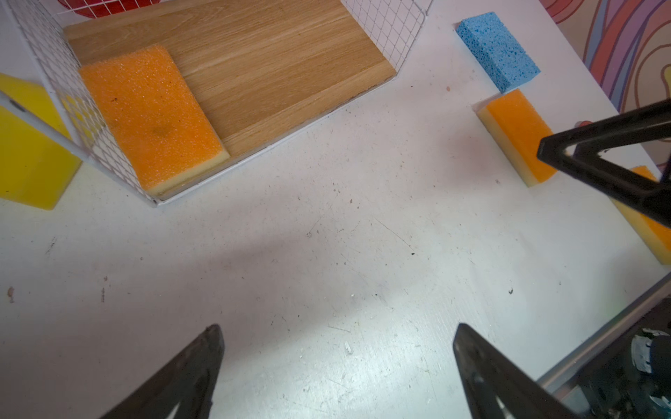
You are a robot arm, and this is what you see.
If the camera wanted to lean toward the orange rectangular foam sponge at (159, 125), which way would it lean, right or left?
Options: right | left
left

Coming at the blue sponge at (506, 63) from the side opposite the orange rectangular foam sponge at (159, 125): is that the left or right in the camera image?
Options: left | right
right

